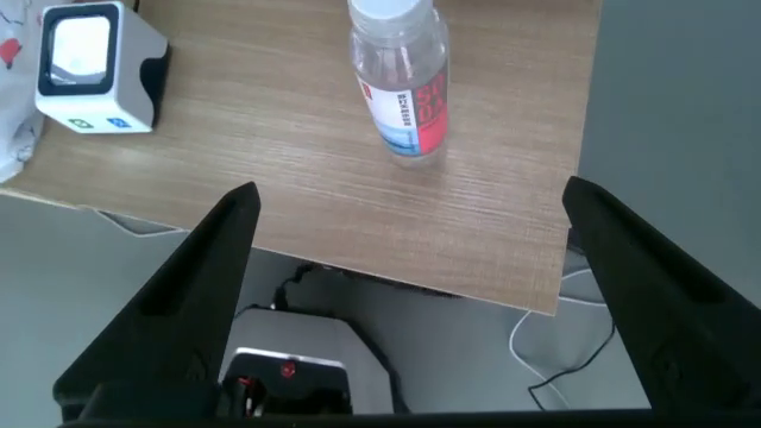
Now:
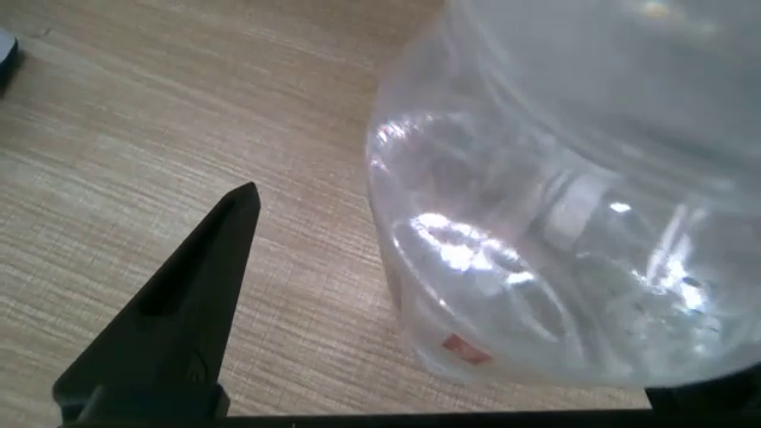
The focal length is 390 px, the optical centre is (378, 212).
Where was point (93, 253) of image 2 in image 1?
[233, 138]
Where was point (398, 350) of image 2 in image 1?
[385, 155]
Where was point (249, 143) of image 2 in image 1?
[296, 69]
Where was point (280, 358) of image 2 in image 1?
[329, 167]
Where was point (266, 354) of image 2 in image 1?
[322, 167]
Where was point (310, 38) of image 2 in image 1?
[319, 2]
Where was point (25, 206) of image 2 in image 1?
[196, 122]
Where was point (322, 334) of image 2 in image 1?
[347, 154]
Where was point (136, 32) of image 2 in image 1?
[223, 21]
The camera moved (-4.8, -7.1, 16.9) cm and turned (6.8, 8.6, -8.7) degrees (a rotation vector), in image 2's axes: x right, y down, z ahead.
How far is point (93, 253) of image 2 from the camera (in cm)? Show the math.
Match in image 1: (233, 138)
Lens distortion: small
Without the rotation = (233, 138) rotated by (-6.8, -8.6, 8.7) degrees = (176, 155)
Disparity in y = 155 − 253 = -98 px
Pixels from centre = 155 − 212 = -57 px
Depth = (focal length × move down − pixels from centre × move ahead) ÷ disparity = (390 × (-7.1) − (-57) × 16.9) ÷ (-98) = (-2769 − (-963.3)) ÷ (-98) = -1805.7 ÷ (-98) = 18.4 cm
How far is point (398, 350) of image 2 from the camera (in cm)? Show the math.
Match in image 1: (385, 155)
Lens distortion: small
Without the rotation = (385, 155) rotated by (-6.8, -8.6, 8.7) degrees = (332, 199)
Disparity in y = 199 − 350 = -151 px
Pixels from centre = 199 − 212 = -13 px
Depth = (focal length × move down − pixels from centre × move ahead) ÷ disparity = (390 × (-7.1) − (-13) × 16.9) ÷ (-151) = (-2769 − (-219.7)) ÷ (-151) = -2549.3 ÷ (-151) = 16.9 cm
